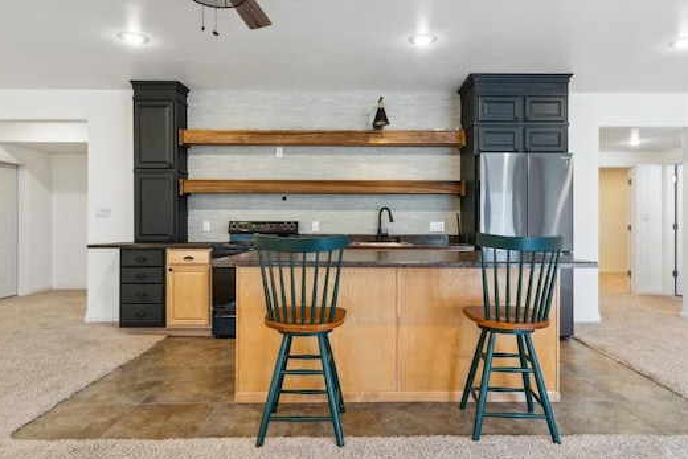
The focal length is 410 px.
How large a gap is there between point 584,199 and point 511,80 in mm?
1608

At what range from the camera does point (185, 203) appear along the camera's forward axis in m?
4.61

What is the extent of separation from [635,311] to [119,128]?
6480 mm

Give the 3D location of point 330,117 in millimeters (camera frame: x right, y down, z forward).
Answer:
(-147, -1271, 4544)

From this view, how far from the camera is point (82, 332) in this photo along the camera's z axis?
167 inches

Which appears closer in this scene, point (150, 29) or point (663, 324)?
point (150, 29)

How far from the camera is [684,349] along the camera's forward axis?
3391mm

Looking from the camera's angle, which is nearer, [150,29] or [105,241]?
[150,29]

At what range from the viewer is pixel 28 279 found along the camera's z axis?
6.48 meters

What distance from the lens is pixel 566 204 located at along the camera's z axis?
12.4ft

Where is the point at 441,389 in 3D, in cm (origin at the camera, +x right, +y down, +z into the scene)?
(60, 98, 248)

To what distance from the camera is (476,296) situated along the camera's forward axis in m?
2.44

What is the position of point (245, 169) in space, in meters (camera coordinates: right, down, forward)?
(-1.10, -0.68, 4.63)

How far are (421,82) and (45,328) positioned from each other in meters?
4.68

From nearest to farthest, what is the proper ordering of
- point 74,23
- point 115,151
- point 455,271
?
point 455,271, point 74,23, point 115,151

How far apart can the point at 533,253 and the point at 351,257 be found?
100 centimetres

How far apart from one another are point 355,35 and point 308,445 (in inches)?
110

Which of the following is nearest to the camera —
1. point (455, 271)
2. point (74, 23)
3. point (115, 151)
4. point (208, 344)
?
point (455, 271)

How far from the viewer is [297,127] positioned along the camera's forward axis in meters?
4.58

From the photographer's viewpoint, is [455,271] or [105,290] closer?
[455,271]

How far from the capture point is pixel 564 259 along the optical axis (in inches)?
88.2

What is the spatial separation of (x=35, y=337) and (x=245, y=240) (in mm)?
2132

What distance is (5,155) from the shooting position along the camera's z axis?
6045mm
